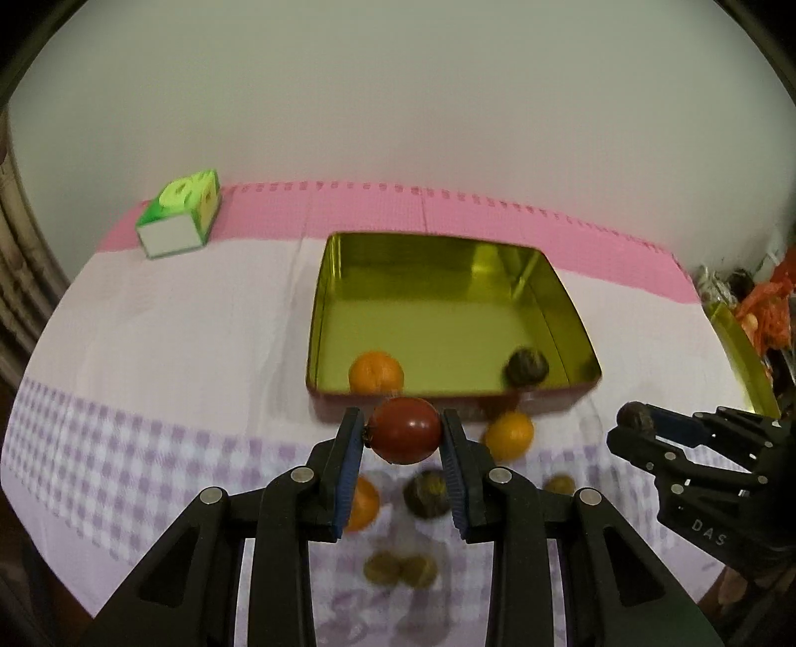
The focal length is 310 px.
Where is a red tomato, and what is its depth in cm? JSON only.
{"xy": [404, 436], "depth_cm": 10.4}
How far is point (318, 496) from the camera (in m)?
0.071
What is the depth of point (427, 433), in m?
0.106
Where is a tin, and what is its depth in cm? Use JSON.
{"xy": [567, 299], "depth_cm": 26.7}
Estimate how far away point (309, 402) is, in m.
0.231
